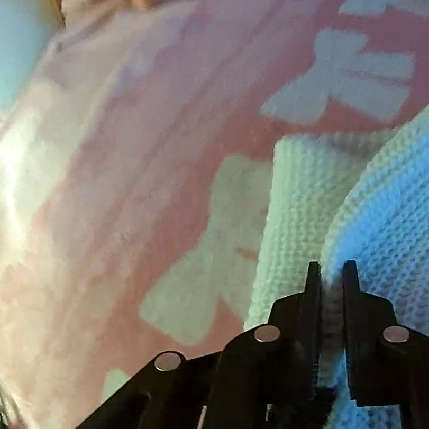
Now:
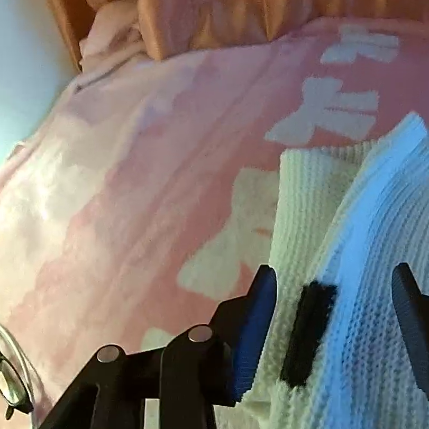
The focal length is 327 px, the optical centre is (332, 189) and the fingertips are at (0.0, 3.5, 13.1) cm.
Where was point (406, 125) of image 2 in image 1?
out of view
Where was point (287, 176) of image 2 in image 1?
[283, 175]
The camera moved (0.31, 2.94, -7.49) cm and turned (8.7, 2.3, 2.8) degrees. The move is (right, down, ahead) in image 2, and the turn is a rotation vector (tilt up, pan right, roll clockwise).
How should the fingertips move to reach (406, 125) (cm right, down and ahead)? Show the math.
In image 1: out of view, so can't triangulate
Depth ≈ 23.6 cm
Right of the camera ≈ 5.5 cm
Down from the camera ≈ -4.8 cm
From the fingertips = (right, down, depth) − fingertips = (5.5, -4.8, 23.6) − (0.0, 3.5, 13.1) = (5.5, -8.3, 10.5) cm
Would closing now pinch that exact spot? no
